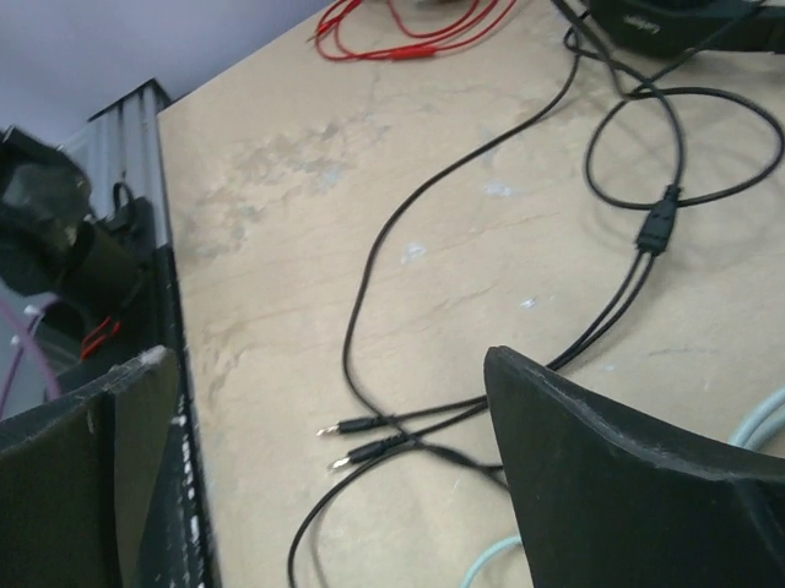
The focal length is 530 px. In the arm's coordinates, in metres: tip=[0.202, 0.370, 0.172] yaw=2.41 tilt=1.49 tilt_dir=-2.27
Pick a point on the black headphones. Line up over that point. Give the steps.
Black headphones: at (655, 27)
Going straight down, the gripper lands at: (462, 490)
Gap right in the picture ≈ 0.161 m
Gap up in the picture ≈ 0.243 m
Picture right, in the arm's axes = (cos(yaw), sin(yaw)) = (cos(2.41), sin(2.41)) = (-0.744, 0.668)
Picture up, in the arm's axes = (-sin(yaw), cos(yaw)) = (-0.668, -0.744)
Move = gap right * picture right + gap up * picture up = 0.161 * (-0.744, 0.668) + 0.243 * (-0.668, -0.744) = (-0.282, -0.073) m
New position = tip + move = (0.202, 0.370) + (-0.282, -0.073) = (-0.080, 0.297) m
Distance to move = sqrt((-0.282)^2 + (-0.073)^2) = 0.291 m
Lined up before the move (within 0.02 m)? 0.291 >= 0.02, so no
